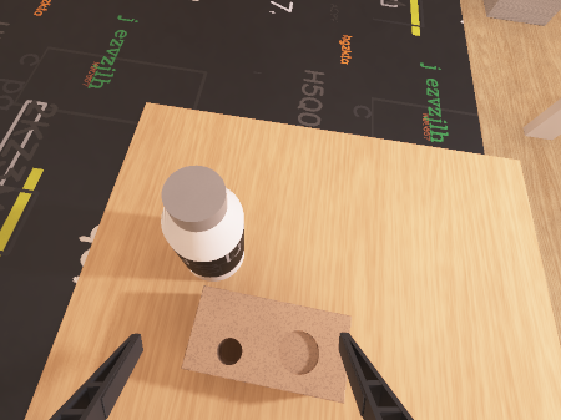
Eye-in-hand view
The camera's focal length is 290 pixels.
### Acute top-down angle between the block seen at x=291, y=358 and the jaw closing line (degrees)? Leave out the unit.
11

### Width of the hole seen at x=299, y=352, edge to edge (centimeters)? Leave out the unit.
2.4

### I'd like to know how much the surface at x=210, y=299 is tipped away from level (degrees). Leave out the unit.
0

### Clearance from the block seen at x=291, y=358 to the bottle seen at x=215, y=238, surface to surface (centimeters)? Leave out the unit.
0.9

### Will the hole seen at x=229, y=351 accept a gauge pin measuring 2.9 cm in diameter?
no

